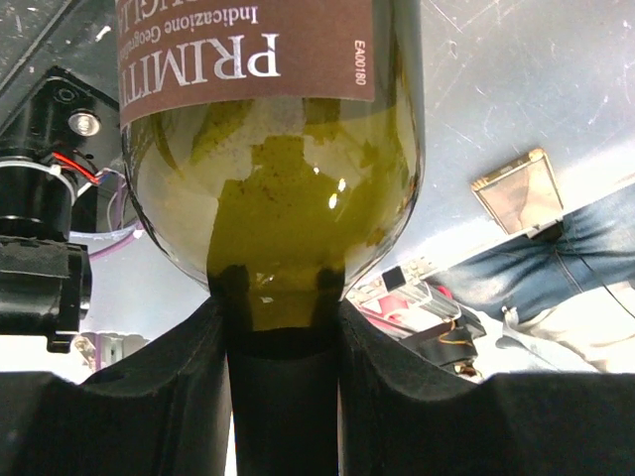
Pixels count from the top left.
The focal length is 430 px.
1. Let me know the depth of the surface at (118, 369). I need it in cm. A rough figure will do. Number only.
7
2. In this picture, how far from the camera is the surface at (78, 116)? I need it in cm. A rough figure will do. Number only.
29
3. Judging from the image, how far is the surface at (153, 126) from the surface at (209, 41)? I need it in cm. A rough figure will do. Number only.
2
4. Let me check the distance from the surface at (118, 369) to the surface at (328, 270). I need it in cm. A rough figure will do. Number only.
4
